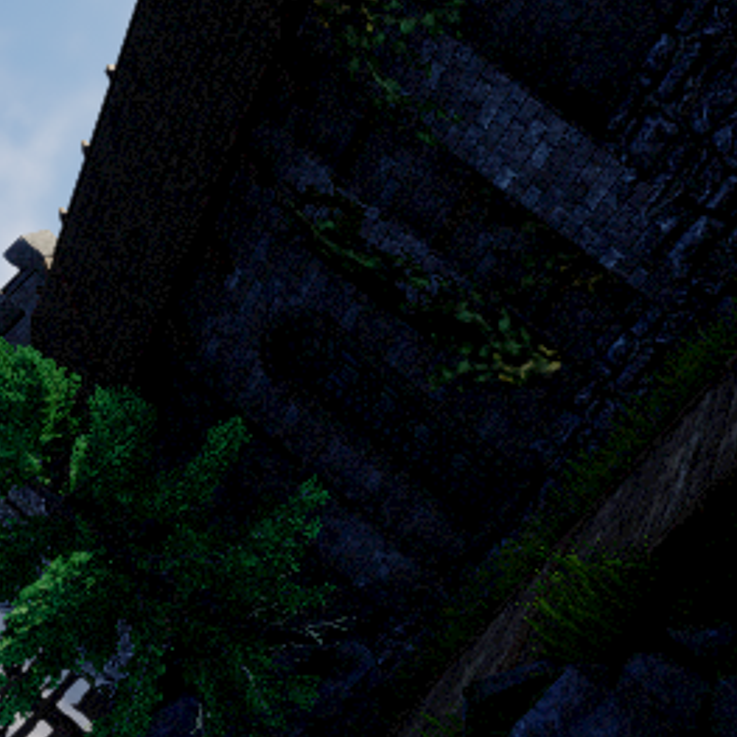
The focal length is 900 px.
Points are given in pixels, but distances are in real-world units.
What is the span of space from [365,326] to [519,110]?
3328 millimetres

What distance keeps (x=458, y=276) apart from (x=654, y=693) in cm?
733

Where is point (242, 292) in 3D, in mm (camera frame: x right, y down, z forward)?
(-1743, -947, 12622)

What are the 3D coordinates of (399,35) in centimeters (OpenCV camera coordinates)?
(34, -358, 1049)

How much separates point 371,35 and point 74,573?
6.78 meters

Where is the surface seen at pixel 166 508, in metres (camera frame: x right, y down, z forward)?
(-2.58, 1.85, 11.29)

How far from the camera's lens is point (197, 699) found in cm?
1087

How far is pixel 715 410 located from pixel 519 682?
279 cm

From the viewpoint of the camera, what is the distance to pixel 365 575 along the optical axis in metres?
13.0

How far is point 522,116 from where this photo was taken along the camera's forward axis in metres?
10.2

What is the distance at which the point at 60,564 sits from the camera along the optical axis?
9.85 metres

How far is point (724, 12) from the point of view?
9.18m

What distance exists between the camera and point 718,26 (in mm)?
9204

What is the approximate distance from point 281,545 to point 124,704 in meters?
2.59

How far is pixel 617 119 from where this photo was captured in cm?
989

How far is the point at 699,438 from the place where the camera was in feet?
21.0

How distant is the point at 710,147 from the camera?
31.1 feet
